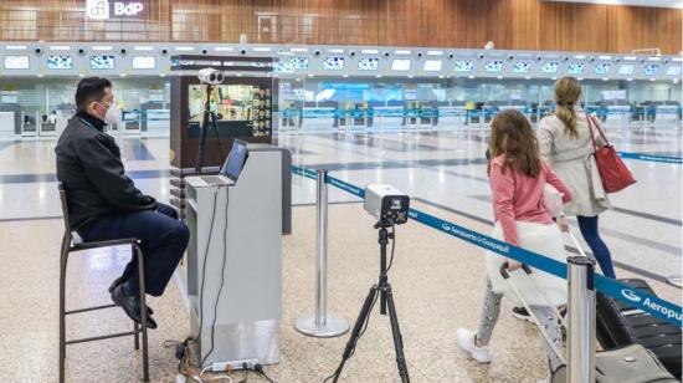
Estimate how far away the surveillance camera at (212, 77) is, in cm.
379.3
